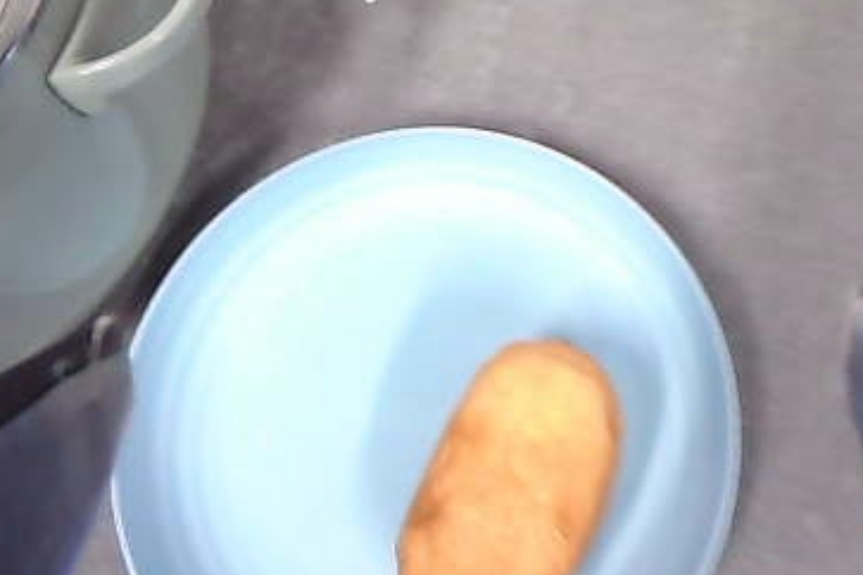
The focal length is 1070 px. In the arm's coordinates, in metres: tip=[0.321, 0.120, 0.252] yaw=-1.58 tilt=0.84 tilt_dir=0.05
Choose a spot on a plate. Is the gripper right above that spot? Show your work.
Plate: pixel (310, 288)
Spot straight below the gripper: (523, 533)
Gap right in the picture ~ -0.077 m
Gap up in the picture ~ 0.087 m
Picture right, in the arm's axes = (cos(yaw), sin(yaw)) = (cos(-1.58), sin(-1.58)) = (-0.009, -1.000)
Picture up, in the arm's axes = (-sin(yaw), cos(yaw)) = (1.000, -0.009)
Move = gap right * picture right + gap up * picture up = -0.077 * (-0.009, -1.000) + 0.087 * (1.000, -0.009) = (0.088, 0.076) m
New position = tip + move = (0.321, 0.120) + (0.088, 0.076) = (0.409, 0.196) m
Distance to move = sqrt(0.088**2 + 0.076**2) = 0.116 m
Lined up (within 0.02 m)? 0.116 >= 0.02, so no
